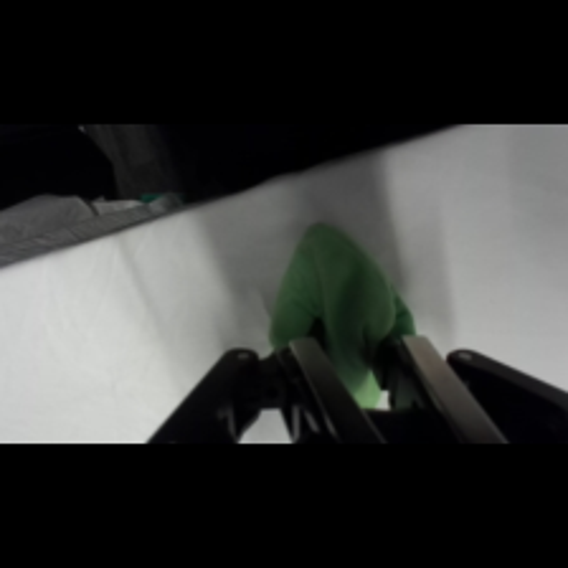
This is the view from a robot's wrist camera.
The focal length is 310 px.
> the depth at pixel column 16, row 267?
17.3 centimeters.
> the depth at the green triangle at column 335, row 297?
12.9 centimeters.
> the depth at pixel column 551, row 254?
17.0 centimeters.
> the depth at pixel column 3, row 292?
17.6 centimeters.
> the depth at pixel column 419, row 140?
15.8 centimeters.
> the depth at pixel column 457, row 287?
17.5 centimeters.
